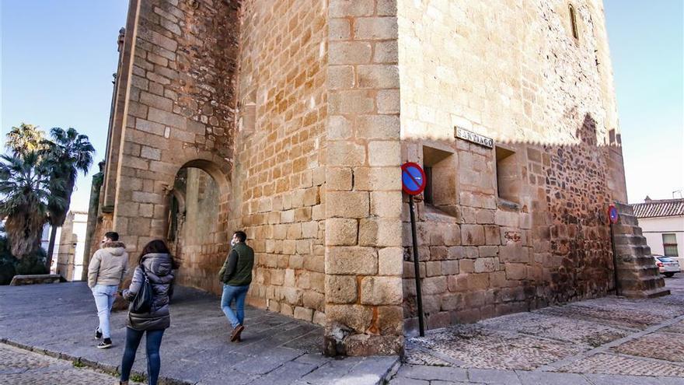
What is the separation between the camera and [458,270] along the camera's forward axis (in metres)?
5.55

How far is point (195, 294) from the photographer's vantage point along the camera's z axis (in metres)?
8.43

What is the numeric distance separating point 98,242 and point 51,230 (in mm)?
8769

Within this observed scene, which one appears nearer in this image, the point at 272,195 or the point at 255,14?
the point at 272,195

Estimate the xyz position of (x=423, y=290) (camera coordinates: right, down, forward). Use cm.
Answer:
(115, 138, 505)

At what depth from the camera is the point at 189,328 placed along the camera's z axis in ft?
15.8

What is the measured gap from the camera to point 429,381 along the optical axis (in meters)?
3.07

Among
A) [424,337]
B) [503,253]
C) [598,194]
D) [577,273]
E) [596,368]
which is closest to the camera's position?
[596,368]

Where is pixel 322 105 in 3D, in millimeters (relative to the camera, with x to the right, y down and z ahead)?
(-294, -1346, 5535)

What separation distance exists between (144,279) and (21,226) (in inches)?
745

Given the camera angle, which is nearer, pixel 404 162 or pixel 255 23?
pixel 404 162

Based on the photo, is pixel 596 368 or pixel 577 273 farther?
pixel 577 273

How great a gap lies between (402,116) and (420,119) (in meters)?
0.40

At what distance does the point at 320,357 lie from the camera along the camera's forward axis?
11.7 ft

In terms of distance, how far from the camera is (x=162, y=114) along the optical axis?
7.57 metres

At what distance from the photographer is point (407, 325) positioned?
475cm

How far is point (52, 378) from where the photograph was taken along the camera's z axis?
313 centimetres

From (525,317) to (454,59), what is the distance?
4519 millimetres

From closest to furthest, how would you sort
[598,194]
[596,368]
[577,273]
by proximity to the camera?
[596,368], [577,273], [598,194]

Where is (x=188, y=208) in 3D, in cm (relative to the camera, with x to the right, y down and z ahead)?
(-489, 50, 1141)

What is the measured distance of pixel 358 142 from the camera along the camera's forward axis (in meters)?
3.93

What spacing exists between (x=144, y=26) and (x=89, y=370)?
6.77m

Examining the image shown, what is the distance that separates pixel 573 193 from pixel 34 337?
10.1 m
